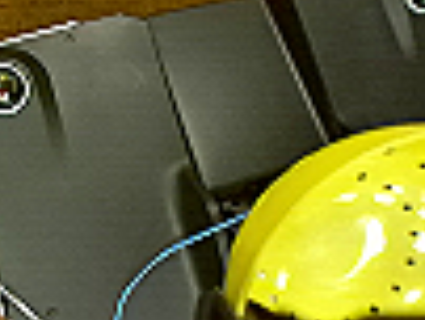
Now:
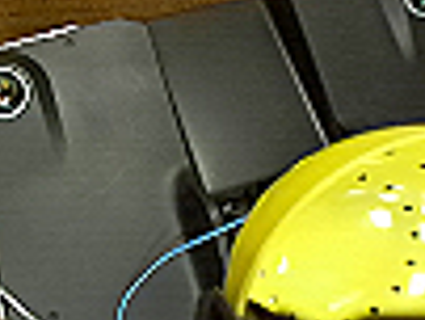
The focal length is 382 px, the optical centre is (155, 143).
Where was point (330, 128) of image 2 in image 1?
[330, 126]
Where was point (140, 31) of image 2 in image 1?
[141, 28]
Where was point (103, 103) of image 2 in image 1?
[103, 99]
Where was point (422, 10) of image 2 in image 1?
[423, 7]
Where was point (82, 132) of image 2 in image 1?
[82, 129]
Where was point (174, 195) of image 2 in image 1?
[174, 193]
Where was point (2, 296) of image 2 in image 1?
[1, 295]
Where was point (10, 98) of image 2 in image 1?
[10, 94]
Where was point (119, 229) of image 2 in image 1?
[119, 226]
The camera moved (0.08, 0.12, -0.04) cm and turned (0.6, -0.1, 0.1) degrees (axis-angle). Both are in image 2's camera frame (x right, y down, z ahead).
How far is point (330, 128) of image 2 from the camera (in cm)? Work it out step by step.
Same point in image 1: (330, 126)
Lens distortion: small
Corrected for the turn = (330, 126) rotated by (-0.6, 0.1, -0.1) degrees = (331, 130)
Disparity in y = 130 - 128 = 2 px, too small to triangulate
Depth by eye ≈ 48.2 cm
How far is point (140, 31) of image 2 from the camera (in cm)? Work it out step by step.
Same point in image 1: (141, 28)
Lens distortion: small
Corrected for the turn = (141, 28) rotated by (-0.6, 0.1, -0.1) degrees = (142, 32)
Disparity in x = 142 - 140 = 2 px, too small to triangulate
Depth by eye ≈ 45.1 cm
